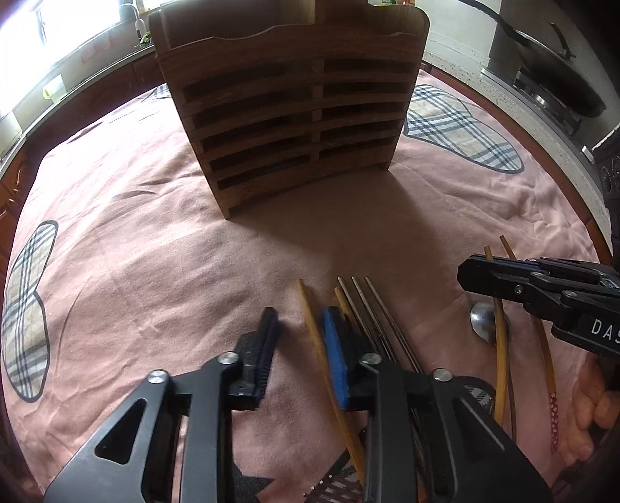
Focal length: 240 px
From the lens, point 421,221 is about 15.4 centimetres away.
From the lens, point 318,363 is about 11.3 centimetres away.
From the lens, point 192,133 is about 9.9 centimetres away.
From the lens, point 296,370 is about 11.1 centimetres away.
